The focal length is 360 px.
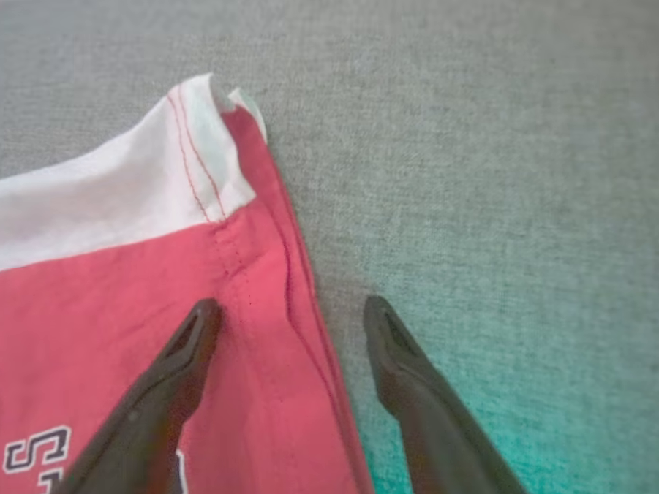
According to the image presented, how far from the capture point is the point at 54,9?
0.156 meters

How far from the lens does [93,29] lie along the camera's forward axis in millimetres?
148

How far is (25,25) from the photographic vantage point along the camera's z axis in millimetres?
155

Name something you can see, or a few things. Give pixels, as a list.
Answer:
- greenish glow [567,465]

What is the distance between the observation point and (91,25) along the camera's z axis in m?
0.150
